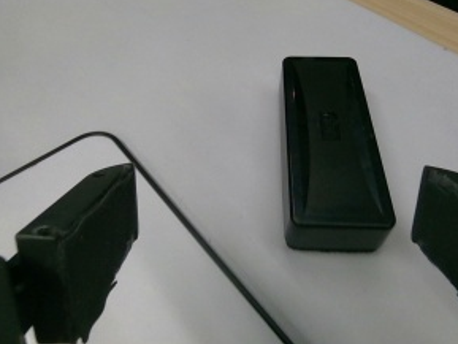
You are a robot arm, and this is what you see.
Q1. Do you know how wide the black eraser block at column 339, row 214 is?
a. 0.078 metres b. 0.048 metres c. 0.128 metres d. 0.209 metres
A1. b

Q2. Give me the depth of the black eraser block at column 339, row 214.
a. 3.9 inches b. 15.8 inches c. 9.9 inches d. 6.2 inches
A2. d

